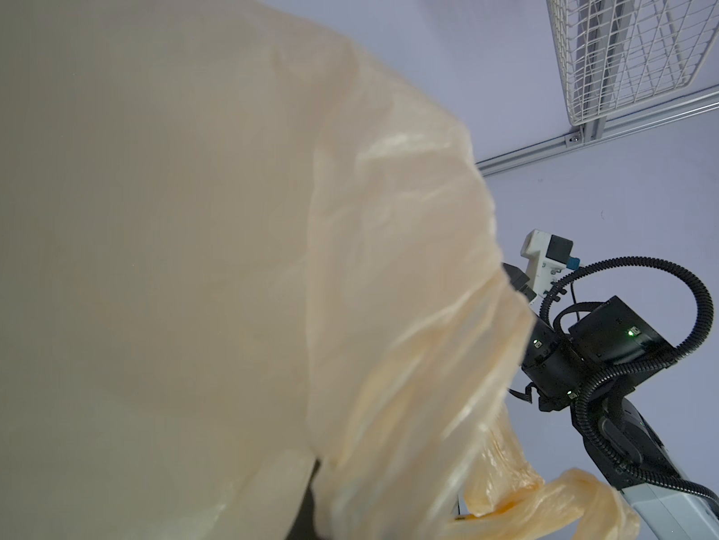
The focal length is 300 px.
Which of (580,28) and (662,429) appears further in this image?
(662,429)

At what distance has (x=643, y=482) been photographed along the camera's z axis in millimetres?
313

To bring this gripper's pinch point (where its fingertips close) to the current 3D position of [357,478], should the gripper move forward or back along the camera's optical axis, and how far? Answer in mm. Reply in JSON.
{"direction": "back", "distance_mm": 24}

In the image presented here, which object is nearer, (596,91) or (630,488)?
(630,488)

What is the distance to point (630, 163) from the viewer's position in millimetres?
641

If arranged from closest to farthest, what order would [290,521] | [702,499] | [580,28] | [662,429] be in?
1. [290,521]
2. [702,499]
3. [580,28]
4. [662,429]

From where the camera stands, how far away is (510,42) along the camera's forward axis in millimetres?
431

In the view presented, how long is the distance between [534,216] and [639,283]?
0.227 m

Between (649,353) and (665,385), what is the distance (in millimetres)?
420

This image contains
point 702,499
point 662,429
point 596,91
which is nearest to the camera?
point 702,499

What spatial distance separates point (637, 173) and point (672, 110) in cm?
11.0

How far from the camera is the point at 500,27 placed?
40.3cm

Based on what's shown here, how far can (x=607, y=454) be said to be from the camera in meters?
0.319

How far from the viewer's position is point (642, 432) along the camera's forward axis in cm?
31.9

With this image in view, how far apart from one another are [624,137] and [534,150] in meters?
0.160

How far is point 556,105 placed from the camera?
578 mm

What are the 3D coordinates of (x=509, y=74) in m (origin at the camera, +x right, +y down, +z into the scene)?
(0.239, -0.292, 0.491)

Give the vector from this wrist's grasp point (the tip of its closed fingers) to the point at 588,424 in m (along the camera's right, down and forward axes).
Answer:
(0.241, 0.099, 0.231)

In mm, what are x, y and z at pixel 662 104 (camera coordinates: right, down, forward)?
(576, -296, 599)

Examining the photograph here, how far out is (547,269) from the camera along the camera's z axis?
37.6 centimetres

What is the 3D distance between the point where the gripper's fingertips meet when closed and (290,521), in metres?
0.158

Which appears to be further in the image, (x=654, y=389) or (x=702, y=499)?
(x=654, y=389)

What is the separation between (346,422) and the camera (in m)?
0.190

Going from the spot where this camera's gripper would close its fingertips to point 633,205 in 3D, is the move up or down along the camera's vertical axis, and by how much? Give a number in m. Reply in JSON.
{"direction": "up", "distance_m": 0.171}

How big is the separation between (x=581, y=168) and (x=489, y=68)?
1.192 feet

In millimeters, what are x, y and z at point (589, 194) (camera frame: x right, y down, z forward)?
(495, -153, 673)

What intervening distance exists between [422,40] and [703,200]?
600mm
